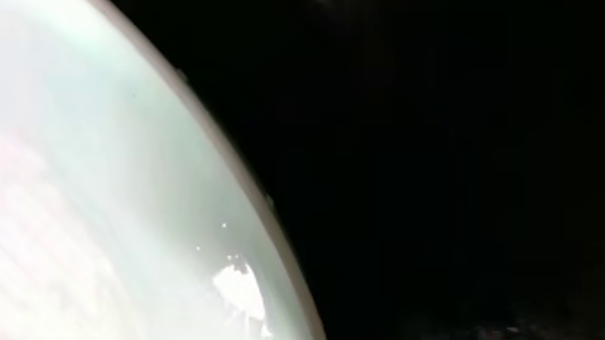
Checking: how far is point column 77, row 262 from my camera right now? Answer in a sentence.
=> Along the camera's viewing axis, point column 77, row 262 is 4.4 inches out.
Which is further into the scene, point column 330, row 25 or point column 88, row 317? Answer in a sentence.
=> From the camera's viewpoint, the farther of point column 330, row 25 and point column 88, row 317 is point column 88, row 317.
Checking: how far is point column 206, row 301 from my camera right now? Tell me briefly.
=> Point column 206, row 301 is at a depth of 4.2 inches.
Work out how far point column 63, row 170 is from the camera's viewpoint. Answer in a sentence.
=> Point column 63, row 170 lies at roughly 4.3 inches from the camera.
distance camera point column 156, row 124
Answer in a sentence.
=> Point column 156, row 124 has a depth from the camera of 4.0 inches.
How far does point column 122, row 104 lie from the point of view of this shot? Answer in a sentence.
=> From the lens, point column 122, row 104 is about 4.0 inches away.
